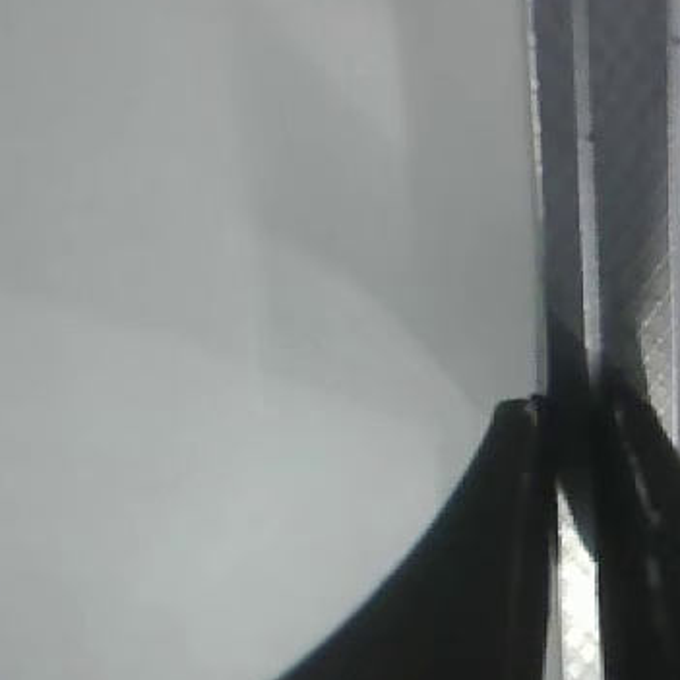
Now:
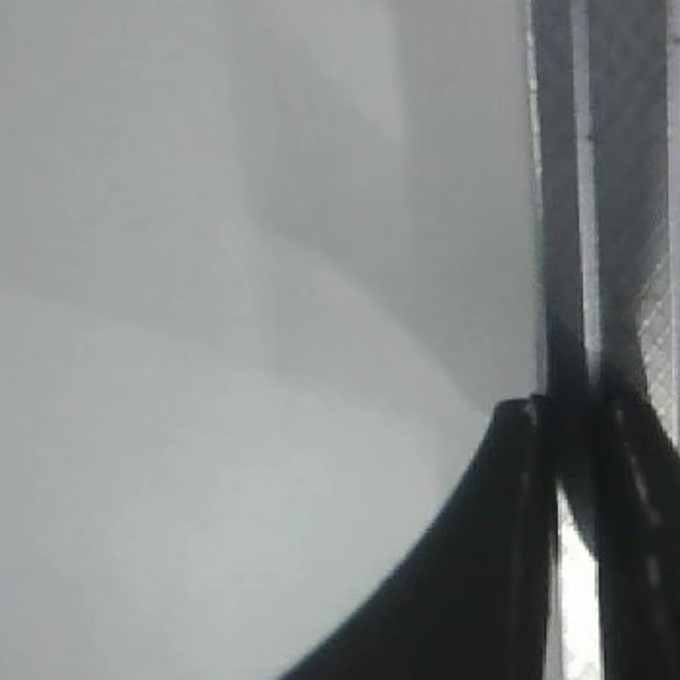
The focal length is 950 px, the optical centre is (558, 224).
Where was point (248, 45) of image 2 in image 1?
[253, 51]
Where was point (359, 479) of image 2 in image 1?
[362, 484]
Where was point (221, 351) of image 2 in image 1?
[225, 356]
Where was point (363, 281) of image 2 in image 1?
[366, 286]
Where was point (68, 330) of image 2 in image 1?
[73, 334]
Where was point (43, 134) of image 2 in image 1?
[49, 140]
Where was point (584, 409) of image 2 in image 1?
on the gripper
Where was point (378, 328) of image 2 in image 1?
[381, 332]
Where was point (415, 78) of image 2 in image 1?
[418, 83]
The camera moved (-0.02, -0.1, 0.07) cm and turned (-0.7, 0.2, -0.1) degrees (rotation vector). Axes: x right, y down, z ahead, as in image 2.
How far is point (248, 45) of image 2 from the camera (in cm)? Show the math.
Match in image 1: (253, 51)
Lens distortion: small
With the camera's turn undone = (253, 51) rotated by (0.7, -0.2, 0.1) degrees = (249, 38)
Disparity in y = 38 - 45 = -7 px, too small to triangulate
Depth by eye: about 12.8 cm
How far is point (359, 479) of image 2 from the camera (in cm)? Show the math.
Match in image 1: (362, 484)
Lens distortion: small
With the camera's turn undone = (362, 484) rotated by (0.7, -0.2, 0.1) degrees = (359, 471)
Disparity in y = 471 - 479 = -8 px, too small to triangulate
Depth by eye: about 14.9 cm
